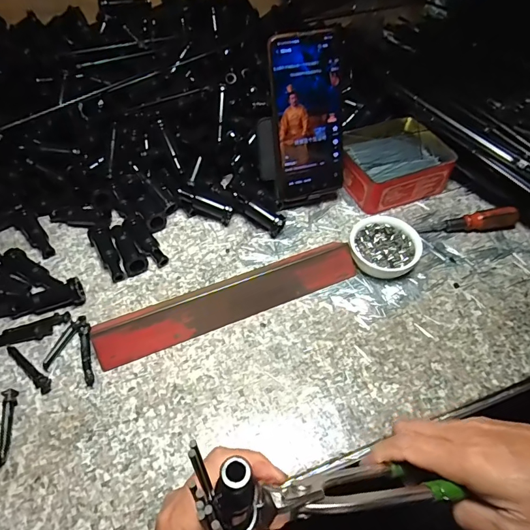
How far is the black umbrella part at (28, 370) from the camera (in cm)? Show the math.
Edge pixels: (8, 346), (50, 391)
True span across the view ≈ 5.3 cm
Apparent span = sqrt((50 - 8)^2 + (391 - 346)^2) = 62 px
Focal length ≈ 420 px
Distance from the camera = focal length * true span / apparent span = 420 * 5.3 / 62 = 35.9 cm
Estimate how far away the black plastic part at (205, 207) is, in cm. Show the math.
Edge pixels: (177, 191), (233, 214)
True span across the view ≈ 6.8 cm
Apparent span = sqrt((233 - 177)^2 + (214 - 191)^2) = 61 px
Distance from the camera = focal length * true span / apparent span = 420 * 6.8 / 61 = 46.8 cm
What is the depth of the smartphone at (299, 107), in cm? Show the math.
Edge pixels: (303, 31), (311, 202)
True span across the view ≈ 18.2 cm
Apparent span = sqrt((311 - 303)^2 + (202 - 31)^2) = 171 px
Distance from the camera = focal length * true span / apparent span = 420 * 18.2 / 171 = 44.7 cm
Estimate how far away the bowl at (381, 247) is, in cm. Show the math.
Edge pixels: (348, 245), (422, 245)
True span across the view ≈ 7.8 cm
Apparent span = 422 - 348 = 74 px
Distance from the camera = focal length * true span / apparent span = 420 * 7.8 / 74 = 44.3 cm
